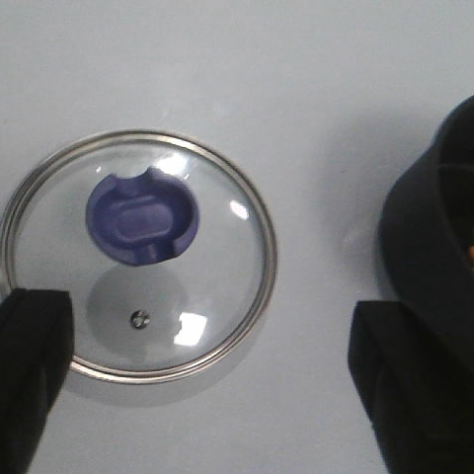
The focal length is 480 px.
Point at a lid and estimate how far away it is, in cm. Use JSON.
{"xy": [134, 257], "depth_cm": 25.2}
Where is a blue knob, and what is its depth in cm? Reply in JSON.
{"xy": [141, 218], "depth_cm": 26.4}
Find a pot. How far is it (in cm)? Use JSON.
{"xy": [451, 247], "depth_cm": 24.5}
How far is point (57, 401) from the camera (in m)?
0.272
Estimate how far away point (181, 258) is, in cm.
31.5
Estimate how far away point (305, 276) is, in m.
0.320
